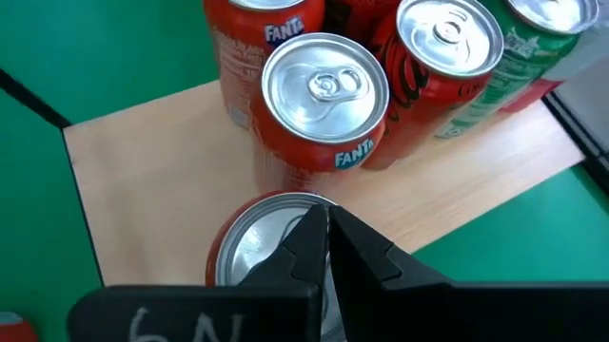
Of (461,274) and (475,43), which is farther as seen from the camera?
(461,274)

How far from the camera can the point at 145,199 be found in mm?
227

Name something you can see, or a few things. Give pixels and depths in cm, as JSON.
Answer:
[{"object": "red can", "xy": [258, 238], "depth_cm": 11.7}, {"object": "pale board", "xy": [153, 180], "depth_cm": 23.1}]

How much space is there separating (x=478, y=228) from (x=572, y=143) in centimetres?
11.4

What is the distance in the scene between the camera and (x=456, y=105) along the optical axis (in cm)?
15.5

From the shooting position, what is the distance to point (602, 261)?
0.299 meters

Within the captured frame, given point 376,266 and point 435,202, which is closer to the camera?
point 376,266

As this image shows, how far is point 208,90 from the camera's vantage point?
26.0cm

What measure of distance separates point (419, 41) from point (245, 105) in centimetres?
11.6

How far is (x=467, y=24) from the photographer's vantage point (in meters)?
0.150

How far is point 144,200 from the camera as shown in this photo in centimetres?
22.7

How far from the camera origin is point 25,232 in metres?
0.249

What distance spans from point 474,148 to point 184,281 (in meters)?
0.258

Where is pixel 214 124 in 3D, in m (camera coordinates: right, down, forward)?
(-0.070, -0.036, 0.251)

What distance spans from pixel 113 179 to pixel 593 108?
0.484 metres

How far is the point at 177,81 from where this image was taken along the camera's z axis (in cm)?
30.6

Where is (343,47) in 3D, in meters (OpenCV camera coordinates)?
(0.018, -0.054, 0.137)

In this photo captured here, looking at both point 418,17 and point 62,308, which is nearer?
point 418,17
